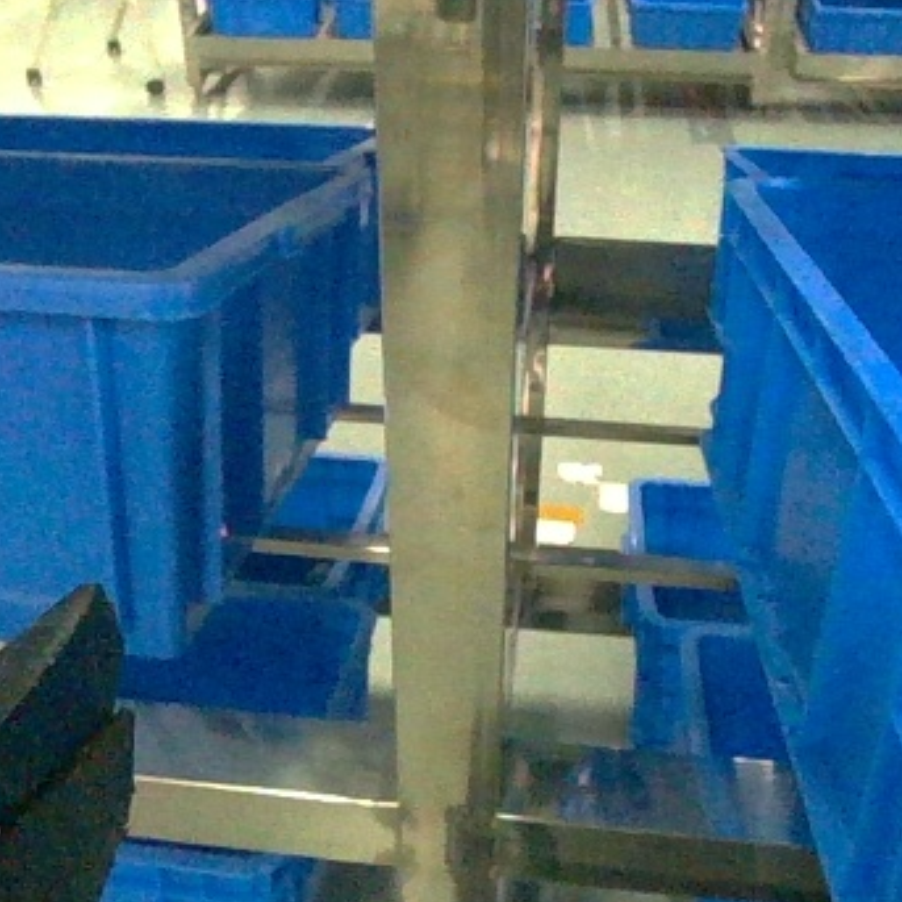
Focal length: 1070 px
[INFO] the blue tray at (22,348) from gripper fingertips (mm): 366
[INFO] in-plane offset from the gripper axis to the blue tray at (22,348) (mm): left 184, then down 128
